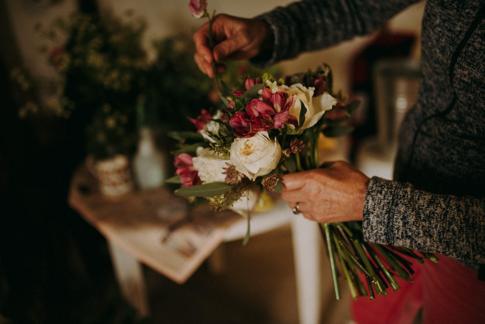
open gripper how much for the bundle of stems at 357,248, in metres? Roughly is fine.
~0.11 m.
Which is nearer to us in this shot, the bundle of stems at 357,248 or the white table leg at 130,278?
The bundle of stems.
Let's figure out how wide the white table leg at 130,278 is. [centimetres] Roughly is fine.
~6 cm.
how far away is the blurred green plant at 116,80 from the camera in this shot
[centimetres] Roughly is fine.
~85 cm.
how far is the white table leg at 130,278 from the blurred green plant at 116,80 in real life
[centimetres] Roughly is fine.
~44 cm.
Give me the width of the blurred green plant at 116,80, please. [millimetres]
~459 mm.
